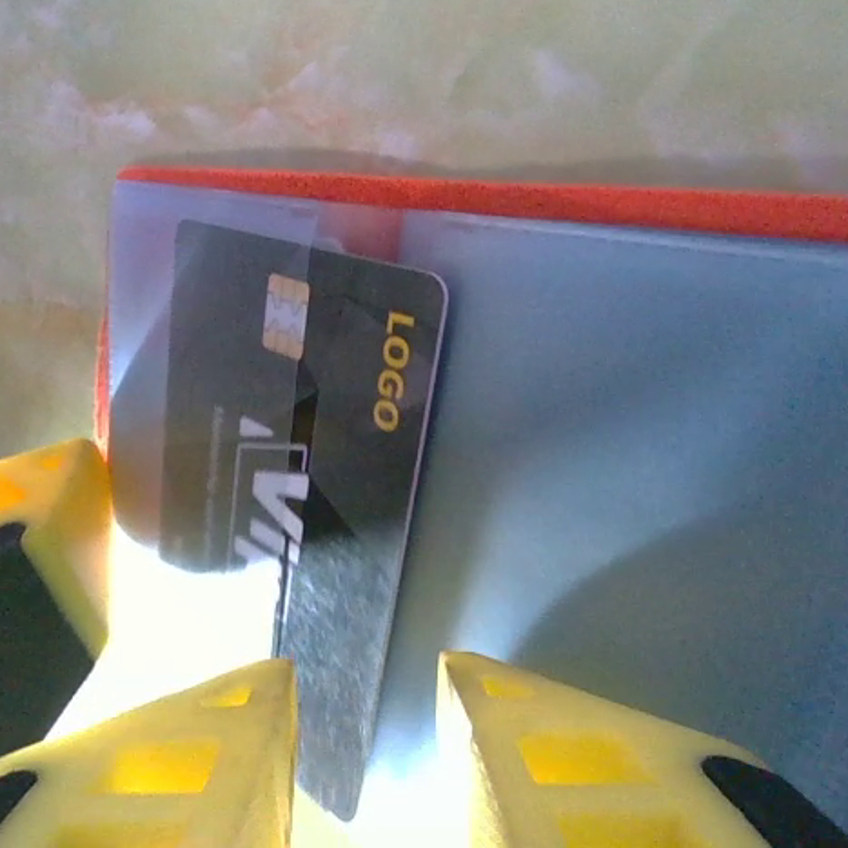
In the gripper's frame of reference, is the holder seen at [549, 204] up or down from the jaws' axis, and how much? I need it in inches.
2.3 inches up
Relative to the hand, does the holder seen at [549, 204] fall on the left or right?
right
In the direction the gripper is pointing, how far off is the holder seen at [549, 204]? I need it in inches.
0.9 inches
